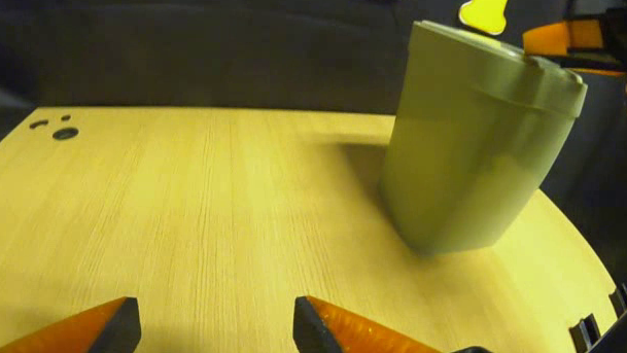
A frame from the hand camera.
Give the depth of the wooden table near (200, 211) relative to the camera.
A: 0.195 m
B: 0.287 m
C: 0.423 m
C: 0.423 m
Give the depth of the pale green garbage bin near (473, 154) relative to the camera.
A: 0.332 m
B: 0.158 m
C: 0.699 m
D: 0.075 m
A: 0.332 m
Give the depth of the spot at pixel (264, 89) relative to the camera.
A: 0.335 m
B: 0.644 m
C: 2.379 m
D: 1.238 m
B: 0.644 m
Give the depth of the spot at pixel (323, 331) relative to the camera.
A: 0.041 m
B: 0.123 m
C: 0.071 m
B: 0.123 m
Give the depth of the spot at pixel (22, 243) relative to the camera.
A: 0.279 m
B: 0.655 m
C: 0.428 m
A: 0.279 m
